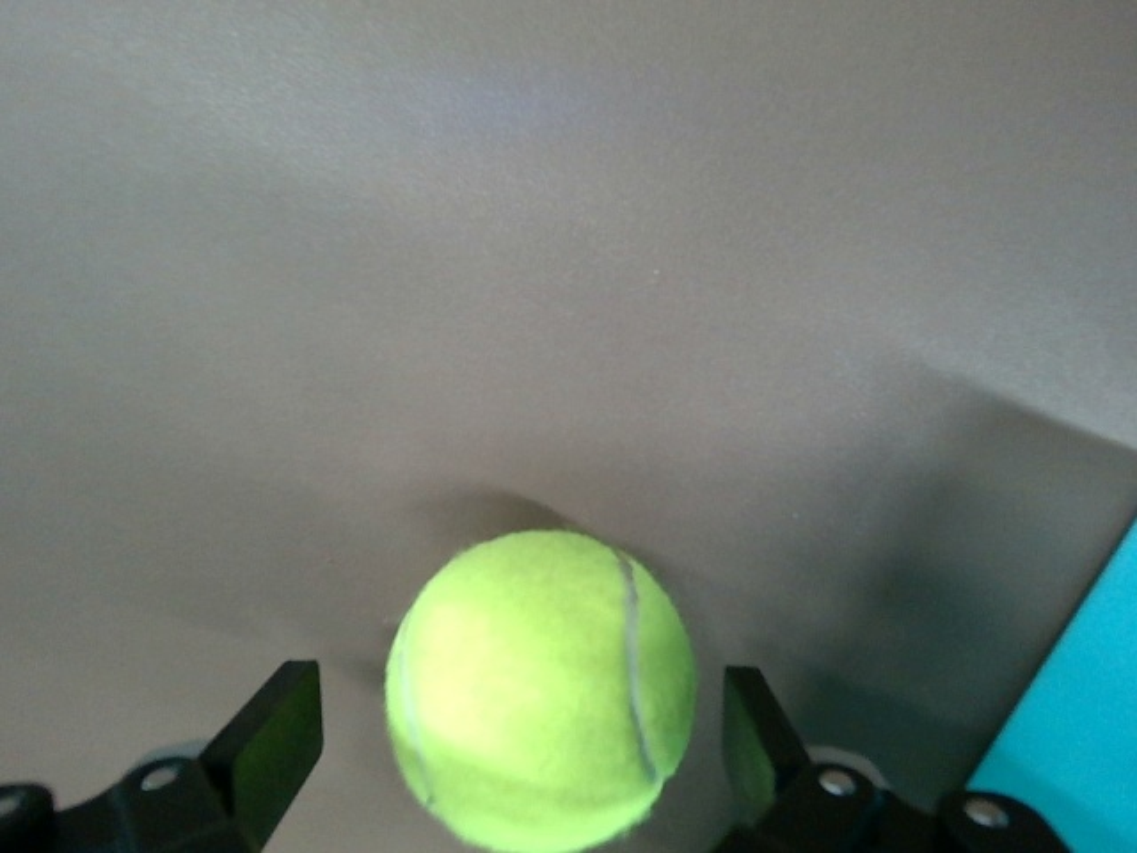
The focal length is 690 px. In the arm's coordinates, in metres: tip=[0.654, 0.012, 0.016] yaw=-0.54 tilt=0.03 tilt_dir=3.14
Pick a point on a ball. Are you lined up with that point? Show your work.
Ball: at (540, 688)
Going straight down, the gripper lands at: (527, 679)
Error right in the picture ~ 0.006 m
Error up in the picture ~ 0.017 m
Picture right, in the arm's axes = (cos(yaw), sin(yaw)) = (cos(-0.54), sin(-0.54)) = (0.858, -0.514)
Picture up, in the arm's axes = (-sin(yaw), cos(yaw)) = (0.514, 0.858)
Move = error right * picture right + error up * picture up = 0.006 * (0.858, -0.514) + 0.017 * (0.514, 0.858) = (0.014, 0.012) m
New position = tip + move = (0.654, 0.012) + (0.014, 0.012) = (0.668, 0.024) m
Length of the move = sqrt(0.014**2 + 0.012**2) = 0.018 m
Lined up (within 0.02 m)? 0.018 < 0.02, so yes
